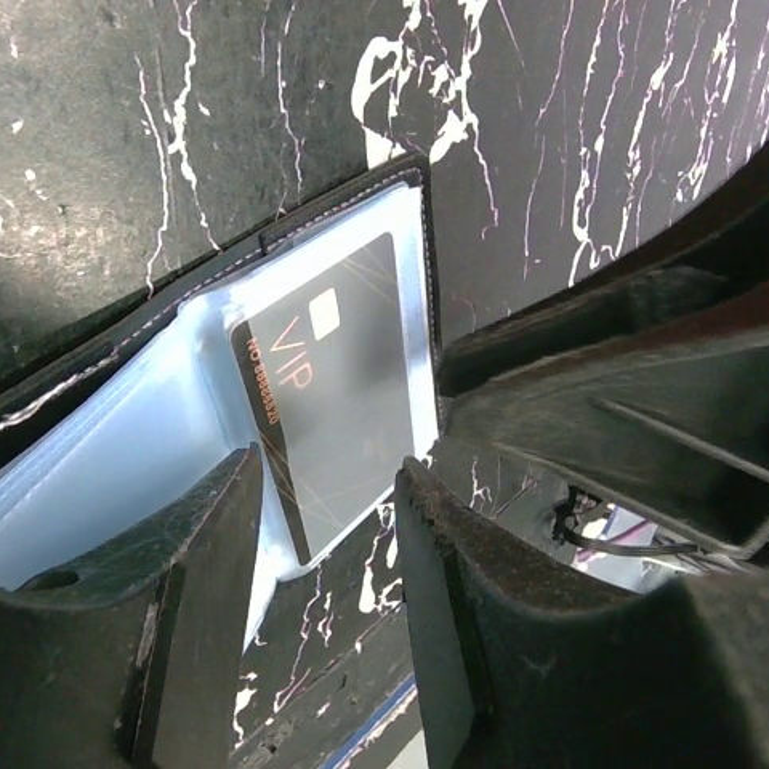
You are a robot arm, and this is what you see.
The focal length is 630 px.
L/R offset from the jaws to the black VIP credit card at x=337, y=393 (mm)	right: 3
remaining stroke from the jaw tips to the black VIP credit card at x=337, y=393 (mm)	25
